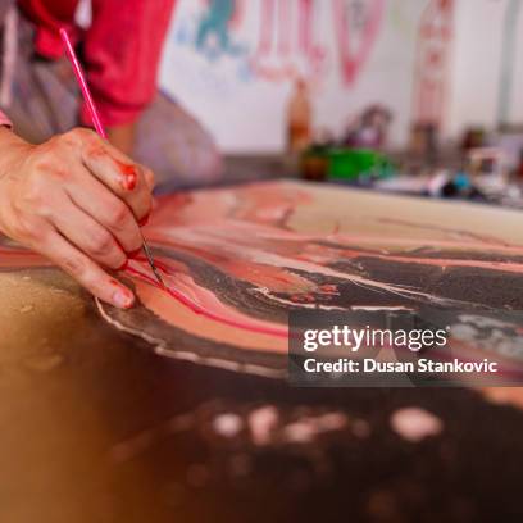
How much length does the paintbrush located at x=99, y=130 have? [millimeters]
Best guess, 192 millimeters.
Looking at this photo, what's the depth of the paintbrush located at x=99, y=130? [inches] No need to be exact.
Depth: 22 inches.
